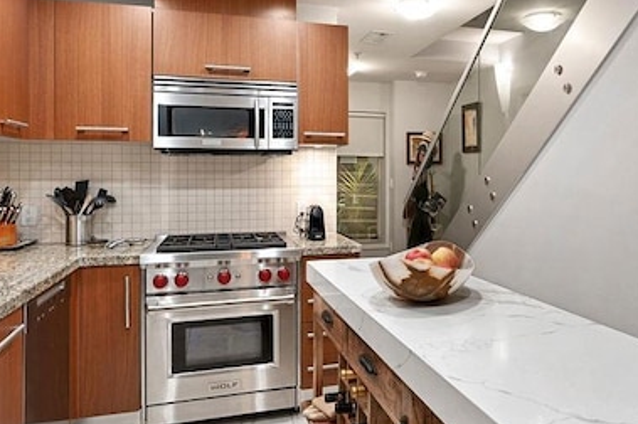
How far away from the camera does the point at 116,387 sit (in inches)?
127

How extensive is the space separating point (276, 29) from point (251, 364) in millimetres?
2018

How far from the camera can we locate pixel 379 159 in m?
7.01

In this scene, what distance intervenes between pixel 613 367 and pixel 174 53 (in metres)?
3.03

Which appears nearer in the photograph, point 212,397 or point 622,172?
point 622,172

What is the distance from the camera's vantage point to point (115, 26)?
11.0 ft

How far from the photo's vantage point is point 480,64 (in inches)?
156

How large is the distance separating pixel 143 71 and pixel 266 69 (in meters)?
0.70

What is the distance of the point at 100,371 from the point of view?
3207 millimetres

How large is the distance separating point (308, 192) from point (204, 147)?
0.84m

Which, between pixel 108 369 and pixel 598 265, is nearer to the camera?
pixel 598 265

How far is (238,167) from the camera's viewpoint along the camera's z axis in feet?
12.7

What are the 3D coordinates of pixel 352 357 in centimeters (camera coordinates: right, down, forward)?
(11, 42, 164)

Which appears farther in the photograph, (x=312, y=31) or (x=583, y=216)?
(x=312, y=31)

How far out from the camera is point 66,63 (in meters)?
3.34

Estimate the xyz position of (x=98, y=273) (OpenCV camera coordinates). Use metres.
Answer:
(-1.13, 0.31, 3.14)

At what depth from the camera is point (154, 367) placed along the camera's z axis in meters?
3.22

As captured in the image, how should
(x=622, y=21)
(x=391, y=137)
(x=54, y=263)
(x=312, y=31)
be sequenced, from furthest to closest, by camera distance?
1. (x=391, y=137)
2. (x=312, y=31)
3. (x=54, y=263)
4. (x=622, y=21)

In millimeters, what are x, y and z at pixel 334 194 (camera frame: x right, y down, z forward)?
(122, -129, 3934)

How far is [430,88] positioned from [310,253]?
14.2ft

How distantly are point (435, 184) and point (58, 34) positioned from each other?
303 centimetres

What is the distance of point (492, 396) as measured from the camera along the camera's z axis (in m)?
0.90

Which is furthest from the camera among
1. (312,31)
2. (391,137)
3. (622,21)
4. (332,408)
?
(391,137)
